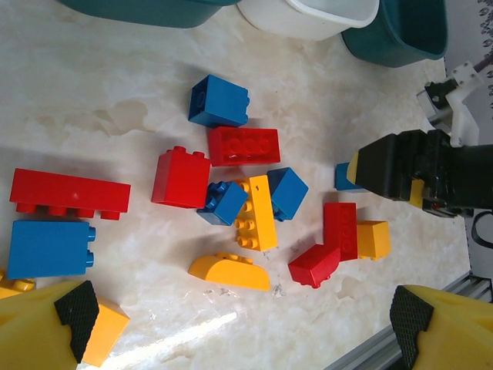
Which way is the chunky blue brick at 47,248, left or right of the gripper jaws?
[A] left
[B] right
[A]
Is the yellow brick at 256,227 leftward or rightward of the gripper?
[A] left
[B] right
[B]
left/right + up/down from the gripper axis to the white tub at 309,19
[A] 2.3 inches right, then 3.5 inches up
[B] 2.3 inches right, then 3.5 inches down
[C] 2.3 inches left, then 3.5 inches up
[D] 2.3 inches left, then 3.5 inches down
[A]
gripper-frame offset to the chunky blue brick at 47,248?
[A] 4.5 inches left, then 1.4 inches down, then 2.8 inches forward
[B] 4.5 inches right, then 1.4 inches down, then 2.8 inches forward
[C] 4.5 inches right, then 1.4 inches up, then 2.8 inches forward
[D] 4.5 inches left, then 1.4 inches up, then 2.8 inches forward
[A]
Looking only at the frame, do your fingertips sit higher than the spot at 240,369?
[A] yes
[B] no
[A]
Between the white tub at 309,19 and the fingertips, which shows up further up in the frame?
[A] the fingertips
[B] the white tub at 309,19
[B]
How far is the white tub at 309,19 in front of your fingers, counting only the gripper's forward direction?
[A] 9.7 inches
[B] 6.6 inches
[A]
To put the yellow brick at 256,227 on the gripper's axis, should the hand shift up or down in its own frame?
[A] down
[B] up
[A]
